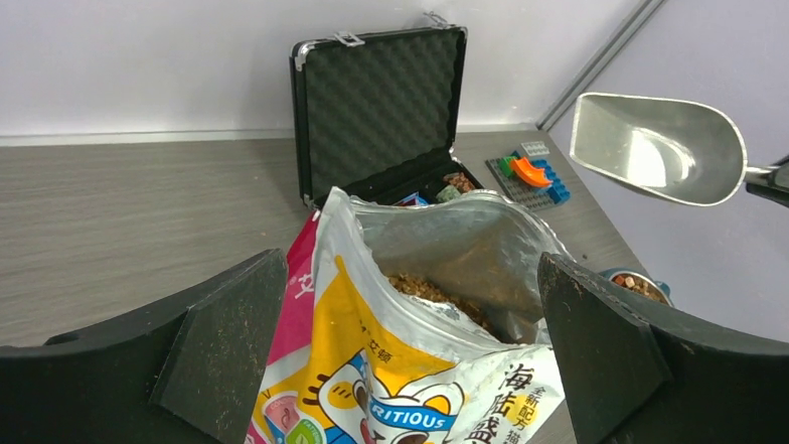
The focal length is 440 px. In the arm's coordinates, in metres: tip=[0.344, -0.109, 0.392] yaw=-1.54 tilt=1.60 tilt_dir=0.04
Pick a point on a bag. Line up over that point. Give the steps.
Bag: pixel (402, 379)
Where the gripper would land: below the picture
Gap right in the picture ≈ 0.049 m
Gap up in the picture ≈ 0.010 m
Picture right, in the arm's axes = (cos(yaw), sin(yaw)) = (cos(-1.54), sin(-1.54)) = (0.031, -1.000)
Picture up, in the arm's axes = (-sin(yaw), cos(yaw)) = (1.000, 0.031)
Move = gap right · picture right + gap up · picture up = 0.049 · (0.031, -1.000) + 0.010 · (1.000, 0.031) = (0.012, -0.049) m
Target = tip + move = (0.344, -0.109) + (0.012, -0.049) = (0.356, -0.158) m
Distance to move = √(0.012² + (-0.049)²) = 0.050 m
Lined up before moving (within 0.02 m)? 0.050 ≥ 0.02, so no
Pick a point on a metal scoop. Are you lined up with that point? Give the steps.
Metal scoop: pixel (662, 143)
Where the gripper would land: below the picture
Gap right in the picture ≈ 0.226 m
Gap up in the picture ≈ 0.183 m
Picture right, in the arm's axes = (cos(yaw), sin(yaw)) = (cos(-1.54), sin(-1.54)) = (0.031, -1.000)
Picture up, in the arm's axes = (-sin(yaw), cos(yaw)) = (1.000, 0.031)
Move = gap right · picture right + gap up · picture up = 0.226 · (0.031, -1.000) + 0.183 · (1.000, 0.031) = (0.190, -0.220) m
Target = tip + move = (0.344, -0.109) + (0.190, -0.220) = (0.534, -0.329) m
Distance to move = √(0.190² + (-0.220)²) = 0.291 m
Lined up (within 0.02 m)? 0.291 ≥ 0.02, so no
